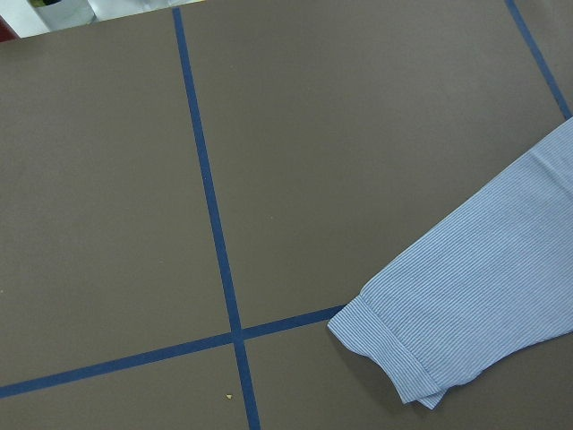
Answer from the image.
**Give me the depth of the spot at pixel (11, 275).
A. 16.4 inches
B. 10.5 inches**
A.

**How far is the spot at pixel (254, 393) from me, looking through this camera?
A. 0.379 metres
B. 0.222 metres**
A.

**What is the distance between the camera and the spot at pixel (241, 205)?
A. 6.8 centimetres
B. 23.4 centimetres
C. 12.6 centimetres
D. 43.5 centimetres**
D.

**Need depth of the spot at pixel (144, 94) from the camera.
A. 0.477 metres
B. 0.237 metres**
A.

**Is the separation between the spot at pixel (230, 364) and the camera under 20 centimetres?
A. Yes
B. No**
B.

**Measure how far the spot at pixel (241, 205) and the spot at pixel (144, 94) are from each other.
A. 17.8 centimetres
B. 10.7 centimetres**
A.

